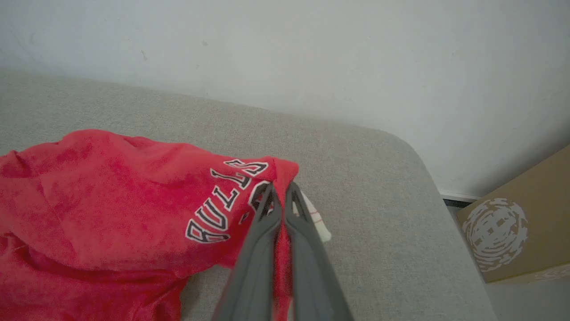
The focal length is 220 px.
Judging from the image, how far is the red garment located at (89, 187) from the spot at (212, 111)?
Approximately 22.8 centimeters
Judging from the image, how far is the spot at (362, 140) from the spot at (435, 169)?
Approximately 41.0 centimeters
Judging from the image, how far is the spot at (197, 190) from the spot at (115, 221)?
Approximately 6.7 centimeters
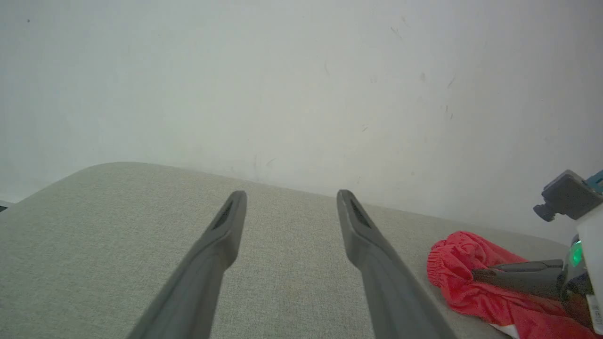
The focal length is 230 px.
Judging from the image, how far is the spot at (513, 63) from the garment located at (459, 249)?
Approximately 43.9 centimeters
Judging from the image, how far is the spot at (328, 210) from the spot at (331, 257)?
Approximately 11.5 centimeters
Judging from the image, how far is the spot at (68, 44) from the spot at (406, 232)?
Approximately 76.4 centimeters
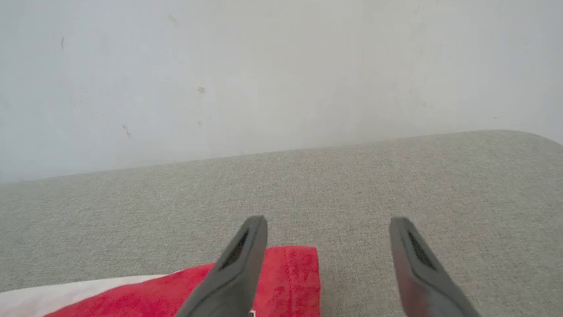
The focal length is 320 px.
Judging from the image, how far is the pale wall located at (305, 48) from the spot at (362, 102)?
Approximately 11.1 centimeters
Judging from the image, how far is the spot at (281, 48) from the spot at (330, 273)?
Approximately 31.7 centimeters
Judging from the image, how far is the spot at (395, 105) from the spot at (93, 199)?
Approximately 39.2 centimeters
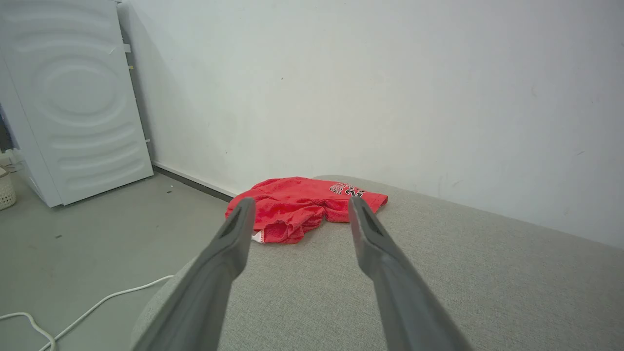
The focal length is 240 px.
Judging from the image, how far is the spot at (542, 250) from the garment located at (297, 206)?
Approximately 36.5 centimeters
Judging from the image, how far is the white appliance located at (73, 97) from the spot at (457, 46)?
Approximately 133.9 centimeters
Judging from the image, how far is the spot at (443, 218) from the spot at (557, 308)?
Approximately 17.9 centimeters
